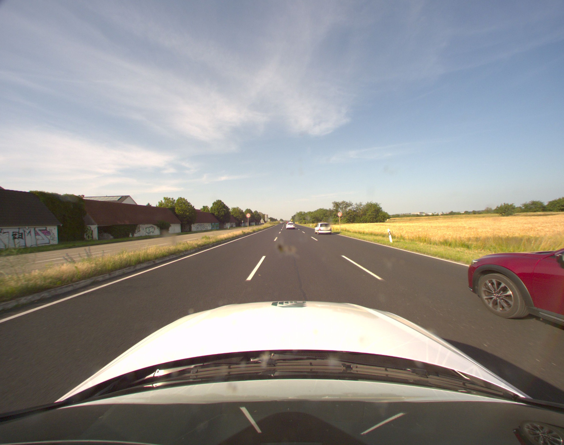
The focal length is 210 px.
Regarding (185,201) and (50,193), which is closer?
(50,193)

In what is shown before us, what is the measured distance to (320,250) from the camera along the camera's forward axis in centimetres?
1119

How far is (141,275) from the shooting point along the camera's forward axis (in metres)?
6.40

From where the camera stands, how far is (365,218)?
6977cm

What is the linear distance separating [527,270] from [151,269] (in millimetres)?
8993

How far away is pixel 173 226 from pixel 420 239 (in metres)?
52.8

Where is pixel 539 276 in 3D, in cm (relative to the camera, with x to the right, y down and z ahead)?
(335, 72, 278)

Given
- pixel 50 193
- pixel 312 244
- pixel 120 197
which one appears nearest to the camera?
pixel 312 244

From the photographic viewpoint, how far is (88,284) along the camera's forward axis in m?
5.41

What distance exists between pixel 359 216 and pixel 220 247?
65.5 m

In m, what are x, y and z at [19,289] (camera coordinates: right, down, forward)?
(-5.34, 1.36, 4.24)

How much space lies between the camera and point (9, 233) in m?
21.8

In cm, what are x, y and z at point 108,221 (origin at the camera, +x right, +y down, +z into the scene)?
(-2855, -1, 3390)

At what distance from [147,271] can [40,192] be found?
34.4m

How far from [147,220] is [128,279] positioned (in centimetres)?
4464

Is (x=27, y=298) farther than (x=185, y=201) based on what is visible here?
No

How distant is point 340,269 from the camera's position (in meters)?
6.73

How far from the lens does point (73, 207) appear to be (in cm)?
3094

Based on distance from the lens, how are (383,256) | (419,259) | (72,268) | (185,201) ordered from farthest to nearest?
(185,201) → (383,256) → (419,259) → (72,268)

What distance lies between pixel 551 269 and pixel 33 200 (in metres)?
41.4

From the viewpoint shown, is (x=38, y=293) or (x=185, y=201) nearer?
(x=38, y=293)

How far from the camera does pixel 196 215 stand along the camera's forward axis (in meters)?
60.2

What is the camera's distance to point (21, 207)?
23937mm
